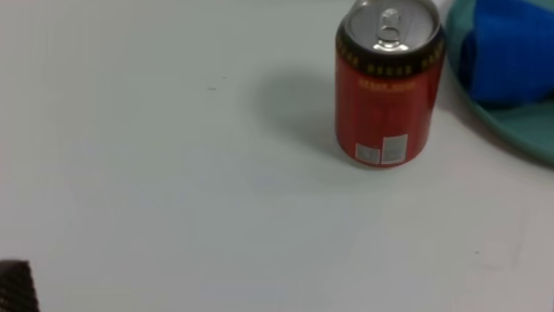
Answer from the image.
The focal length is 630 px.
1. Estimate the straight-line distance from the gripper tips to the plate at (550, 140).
around 15.8 in
